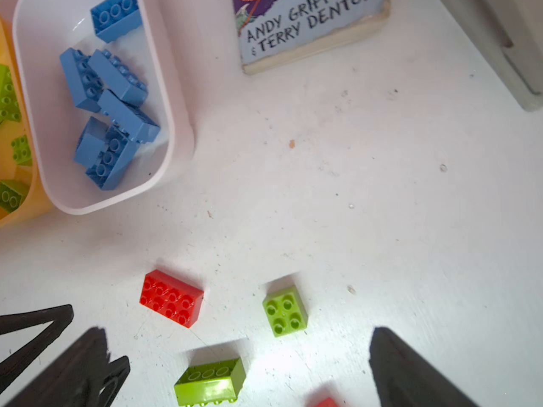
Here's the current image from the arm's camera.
Looking at the image, the red lego near (171,297) is positioned relative to the small lime green brick near (207,383) in this vertical direction: up.
On the horizontal axis of the image, the gripper is positioned relative to the small lime green brick near (207,383) on the right.
Best lateral move for the gripper to clear the red lego near (171,297): right.
